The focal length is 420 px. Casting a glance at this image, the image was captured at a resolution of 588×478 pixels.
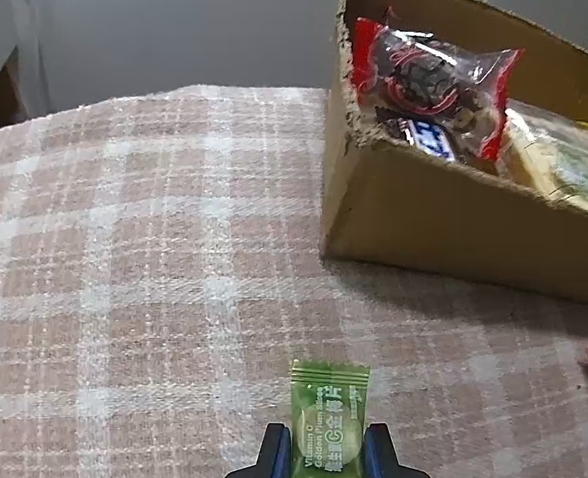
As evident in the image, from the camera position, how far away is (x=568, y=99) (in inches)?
9.64

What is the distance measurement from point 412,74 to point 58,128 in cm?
17.4

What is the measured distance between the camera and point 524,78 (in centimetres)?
24.2

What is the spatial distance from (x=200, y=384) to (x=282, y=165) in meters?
0.10

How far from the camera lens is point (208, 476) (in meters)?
0.11

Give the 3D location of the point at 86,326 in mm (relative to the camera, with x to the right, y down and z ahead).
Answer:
(-75, 28, 135)

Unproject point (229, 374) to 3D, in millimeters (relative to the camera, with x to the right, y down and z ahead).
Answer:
(-22, 44, 132)

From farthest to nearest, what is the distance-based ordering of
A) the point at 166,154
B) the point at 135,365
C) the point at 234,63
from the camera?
1. the point at 234,63
2. the point at 166,154
3. the point at 135,365

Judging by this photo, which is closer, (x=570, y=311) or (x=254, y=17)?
(x=570, y=311)

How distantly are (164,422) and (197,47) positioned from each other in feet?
1.99

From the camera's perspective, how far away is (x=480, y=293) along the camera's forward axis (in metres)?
0.16

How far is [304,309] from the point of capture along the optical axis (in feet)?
0.49

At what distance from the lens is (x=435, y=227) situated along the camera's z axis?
0.445ft

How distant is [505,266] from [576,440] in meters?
0.08

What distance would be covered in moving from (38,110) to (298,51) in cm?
44.2

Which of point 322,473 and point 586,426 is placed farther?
point 586,426

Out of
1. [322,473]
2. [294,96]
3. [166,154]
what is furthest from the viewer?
[294,96]

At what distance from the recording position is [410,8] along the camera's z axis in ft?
0.72

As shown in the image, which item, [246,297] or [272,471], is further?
[246,297]

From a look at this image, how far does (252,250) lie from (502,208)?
9.2 cm

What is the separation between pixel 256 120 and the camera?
20.4 centimetres

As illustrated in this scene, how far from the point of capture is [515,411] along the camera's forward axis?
0.444 ft

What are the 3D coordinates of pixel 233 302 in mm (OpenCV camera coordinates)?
(-22, 22, 147)
